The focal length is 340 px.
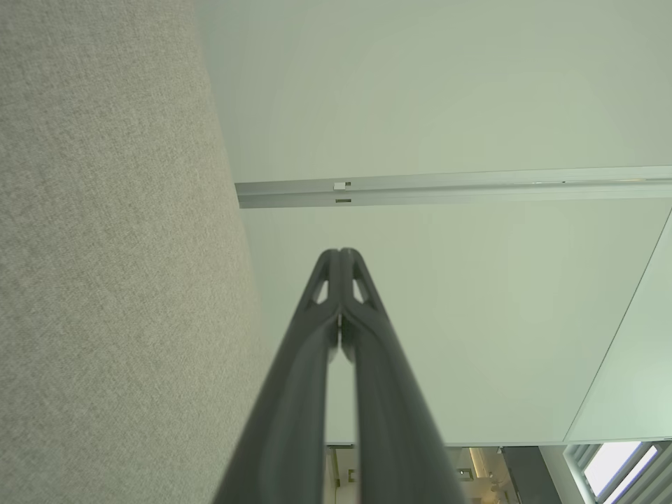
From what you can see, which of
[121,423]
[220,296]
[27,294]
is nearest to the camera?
[27,294]

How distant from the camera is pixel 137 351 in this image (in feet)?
0.713

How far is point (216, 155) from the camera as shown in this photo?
1.198ft

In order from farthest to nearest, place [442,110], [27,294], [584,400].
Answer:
[584,400]
[442,110]
[27,294]

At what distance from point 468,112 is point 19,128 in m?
0.666

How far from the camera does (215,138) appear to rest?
36.6cm

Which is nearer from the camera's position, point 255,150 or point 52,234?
point 52,234

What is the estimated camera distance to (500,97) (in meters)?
0.619

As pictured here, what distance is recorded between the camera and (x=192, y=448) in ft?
0.928

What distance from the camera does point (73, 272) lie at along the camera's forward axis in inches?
6.64

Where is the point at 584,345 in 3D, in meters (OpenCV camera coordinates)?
(0.703, 0.263, 0.964)

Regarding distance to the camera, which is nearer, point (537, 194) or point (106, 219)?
point (106, 219)

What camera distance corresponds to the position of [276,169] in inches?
28.37

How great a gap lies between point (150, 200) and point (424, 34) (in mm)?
553

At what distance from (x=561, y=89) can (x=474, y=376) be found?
808 mm

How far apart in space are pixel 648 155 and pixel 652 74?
0.163 metres

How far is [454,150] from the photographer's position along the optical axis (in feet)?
2.221

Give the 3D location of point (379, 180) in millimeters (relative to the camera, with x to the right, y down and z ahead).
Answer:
(93, -153, 716)

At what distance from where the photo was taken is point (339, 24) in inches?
22.30

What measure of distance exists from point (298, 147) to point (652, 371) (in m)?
1.211

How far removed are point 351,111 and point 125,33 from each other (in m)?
0.489

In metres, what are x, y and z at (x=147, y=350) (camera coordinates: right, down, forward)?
(-0.126, 0.066, 0.227)

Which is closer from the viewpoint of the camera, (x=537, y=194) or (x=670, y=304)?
(x=537, y=194)
